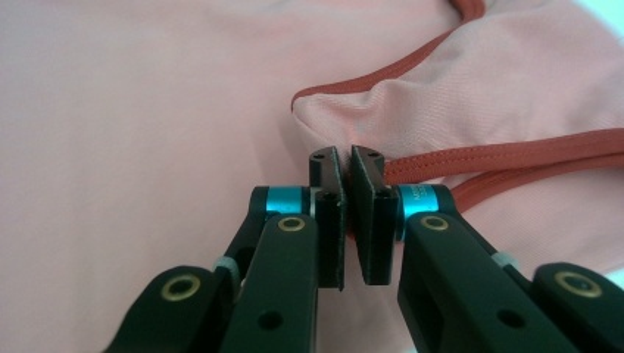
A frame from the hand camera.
Q: Need depth of pixel 303,66 from the camera. Tell me briefly.
A: Roughly 0.159 m.
Q: Is pixel 392,339 farther from the camera than pixel 15,200, or is it the other way around? Tell me briefly.
A: It's pixel 15,200.
Q: From where this photo was taken, how far away is pixel 487,74? Tell me briefly.
A: Its depth is about 0.135 m.
Q: I want the one farther from the camera, pixel 561,203 or pixel 30,100. Tell me briefly.
A: Pixel 30,100, it's more distant.
Q: How far off is pixel 314,183 from whoever took this picture? Tell me briefly.
A: 0.098 m from the camera.
Q: How much distance lies between pixel 314,183 and pixel 487,74, point to point? Tell me briefly.
A: Straight line: 0.095 m.
